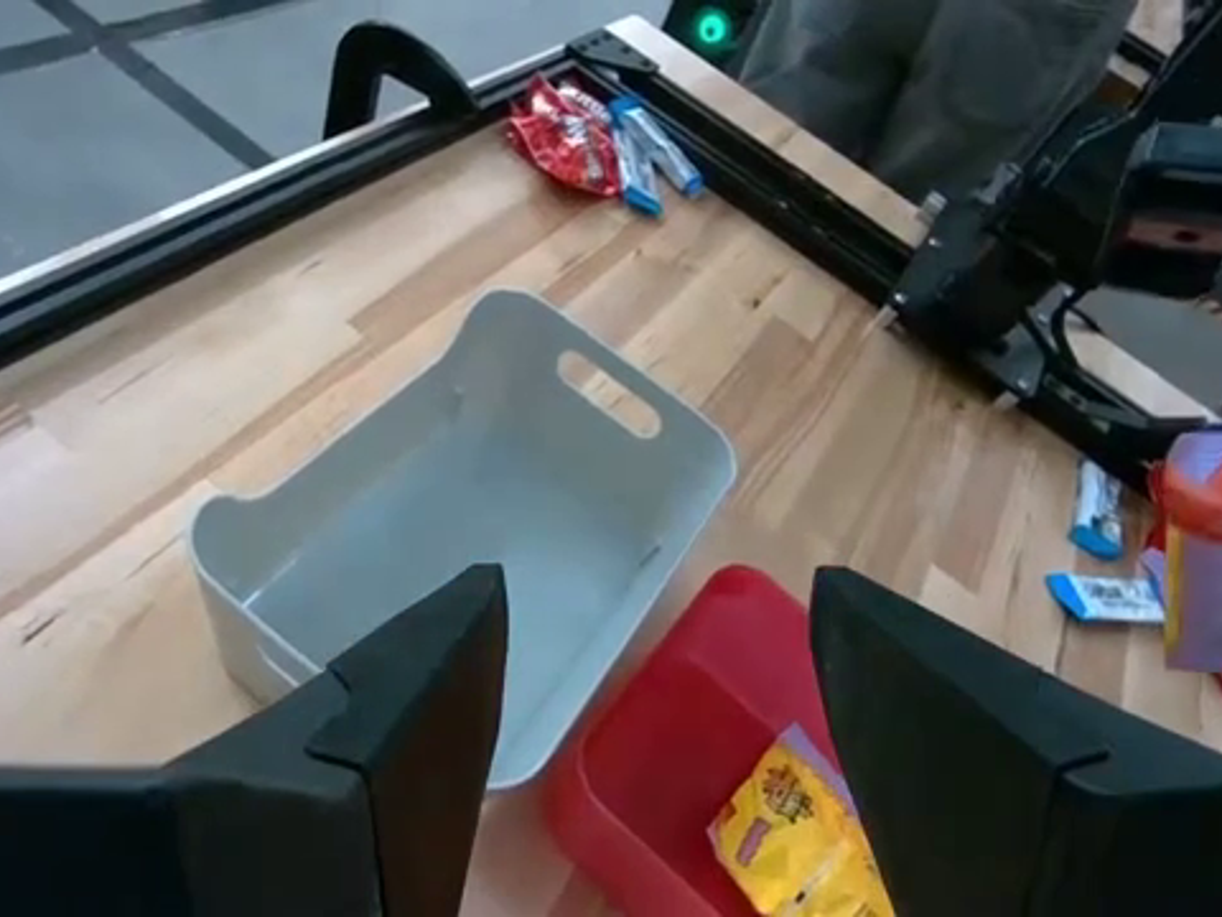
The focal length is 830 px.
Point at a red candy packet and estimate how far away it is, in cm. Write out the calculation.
Position in the image: (556, 131)
Endpoints: (517, 108), (617, 174)
Size in pixels = √((617 - 517)² + (174 - 108)²) = 120 px
Actual size ≈ 8.7 cm
Depth = focal length × actual size / size in pixels = 830 × 8.7 / 120 = 60.2 cm
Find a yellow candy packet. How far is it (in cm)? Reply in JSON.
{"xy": [787, 836], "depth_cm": 33.6}
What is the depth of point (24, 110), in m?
1.664
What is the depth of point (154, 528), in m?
0.336
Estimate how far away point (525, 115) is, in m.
0.596
